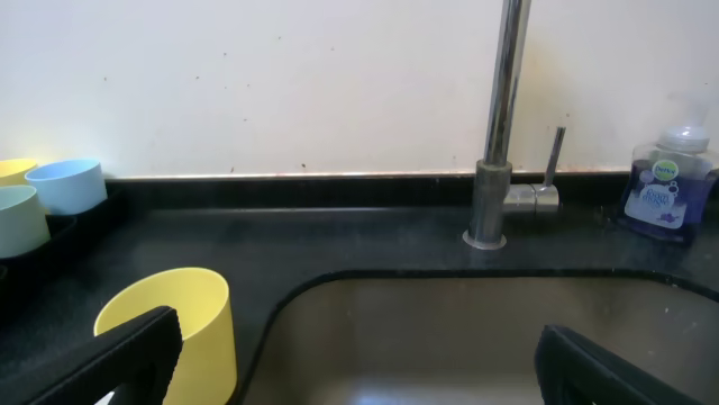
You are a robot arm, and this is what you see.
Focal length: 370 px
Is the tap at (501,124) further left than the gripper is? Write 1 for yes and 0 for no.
0

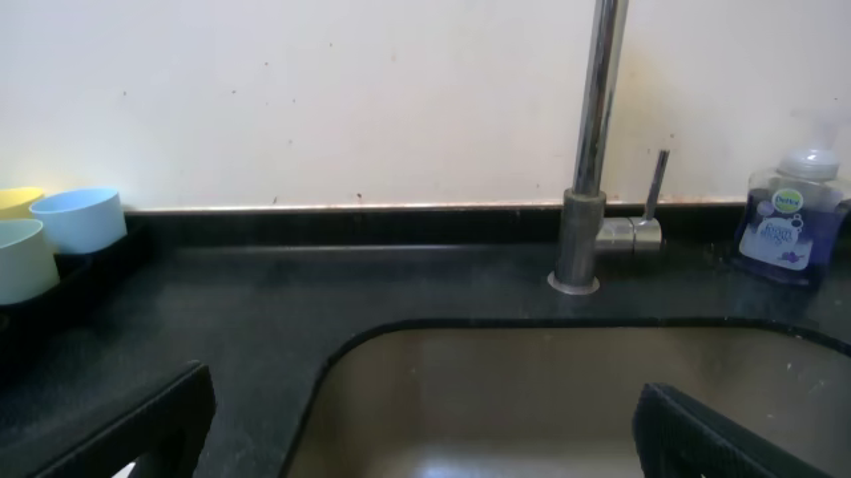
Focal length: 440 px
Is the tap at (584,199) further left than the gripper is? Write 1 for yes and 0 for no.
0

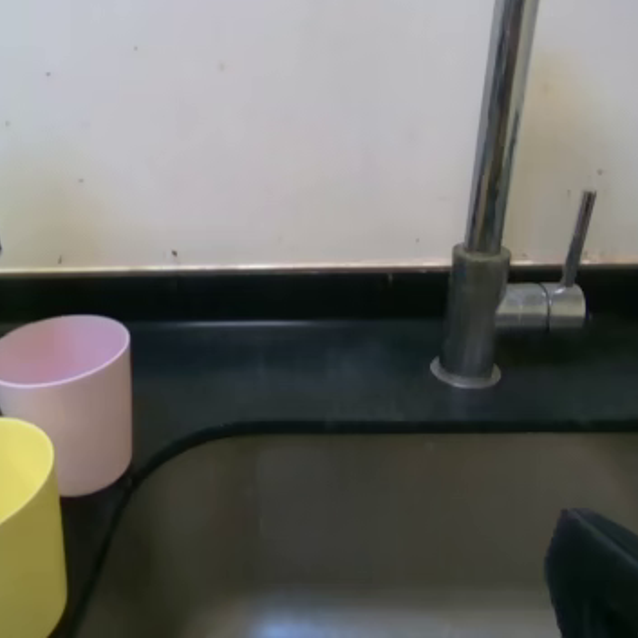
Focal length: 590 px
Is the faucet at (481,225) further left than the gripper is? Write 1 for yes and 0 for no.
0

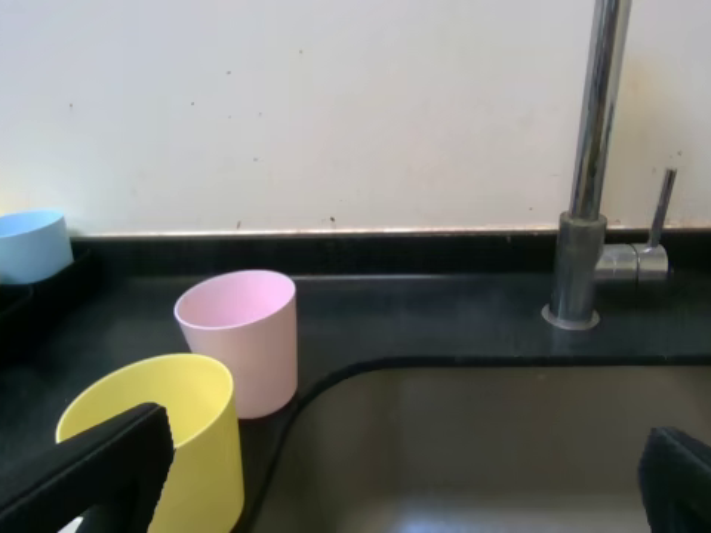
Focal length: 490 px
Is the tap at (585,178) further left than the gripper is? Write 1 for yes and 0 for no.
0

